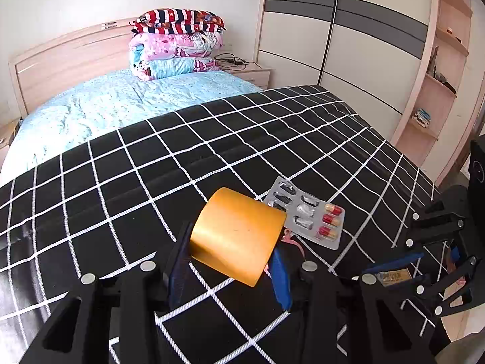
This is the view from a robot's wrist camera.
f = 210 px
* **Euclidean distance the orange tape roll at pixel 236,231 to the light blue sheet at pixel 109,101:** 46 inches.
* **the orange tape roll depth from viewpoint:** 4 inches.
